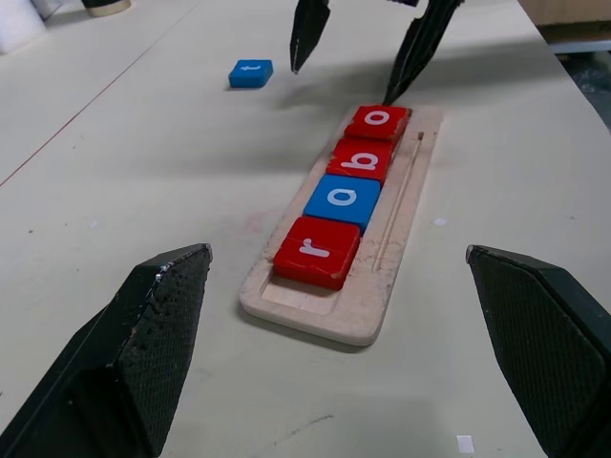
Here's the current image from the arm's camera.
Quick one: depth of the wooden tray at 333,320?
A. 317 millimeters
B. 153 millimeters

B.

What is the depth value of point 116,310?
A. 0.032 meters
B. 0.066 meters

B.

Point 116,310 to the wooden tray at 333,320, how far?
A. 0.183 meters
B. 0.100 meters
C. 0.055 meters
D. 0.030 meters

B.

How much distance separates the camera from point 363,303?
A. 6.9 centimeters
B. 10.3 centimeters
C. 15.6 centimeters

C.

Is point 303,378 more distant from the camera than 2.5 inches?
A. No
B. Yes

B.

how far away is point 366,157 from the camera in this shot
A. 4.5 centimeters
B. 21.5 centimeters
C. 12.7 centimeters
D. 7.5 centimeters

B.

